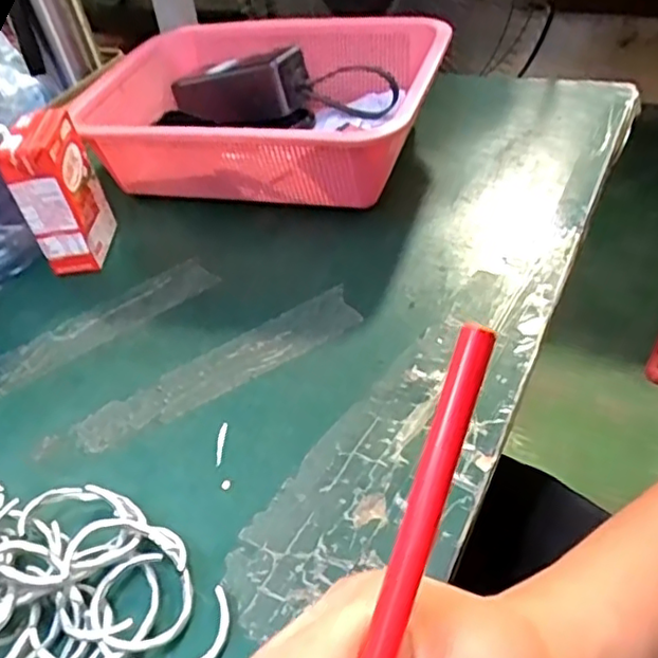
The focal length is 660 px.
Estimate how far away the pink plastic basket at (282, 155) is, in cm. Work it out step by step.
Edge pixels: (68, 107), (420, 107)
True size: about 31.8 cm
Size in the image = 420 - 68 = 352 px
Distance from the camera = focal length * true size / size in the image = 660 * 31.8 / 352 = 59.6 cm
